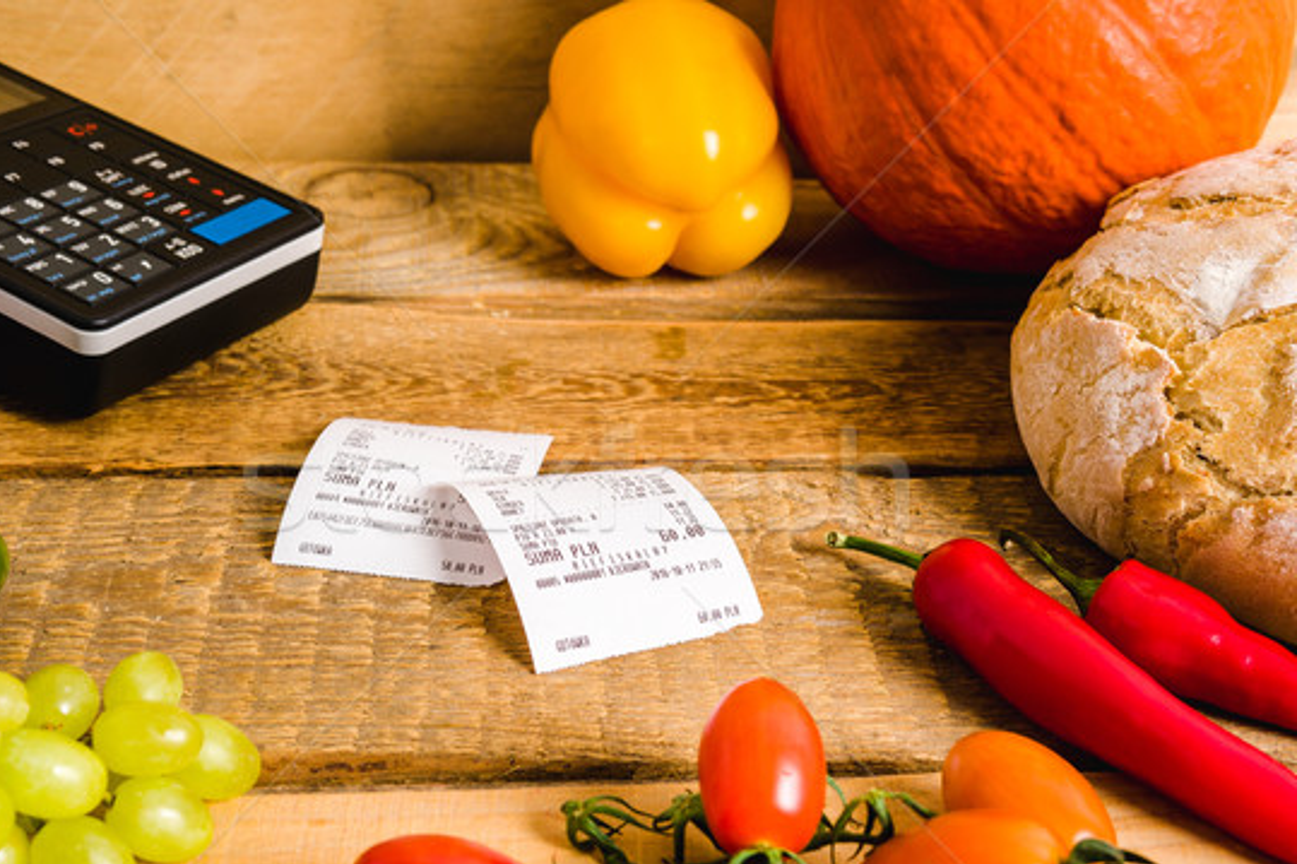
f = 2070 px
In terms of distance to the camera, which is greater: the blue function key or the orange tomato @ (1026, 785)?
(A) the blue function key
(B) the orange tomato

A

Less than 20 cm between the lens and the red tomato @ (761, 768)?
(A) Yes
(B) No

B

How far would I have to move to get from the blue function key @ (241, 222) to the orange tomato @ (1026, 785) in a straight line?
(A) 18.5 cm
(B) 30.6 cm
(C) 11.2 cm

B

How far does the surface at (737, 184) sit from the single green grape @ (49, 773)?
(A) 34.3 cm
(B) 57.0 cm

A

